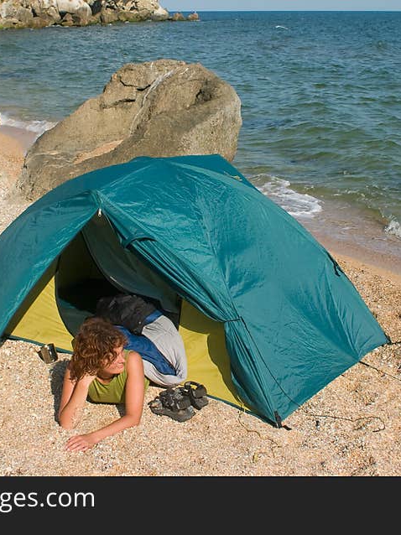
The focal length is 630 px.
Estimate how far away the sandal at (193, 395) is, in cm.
561.3
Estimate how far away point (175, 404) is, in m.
5.477
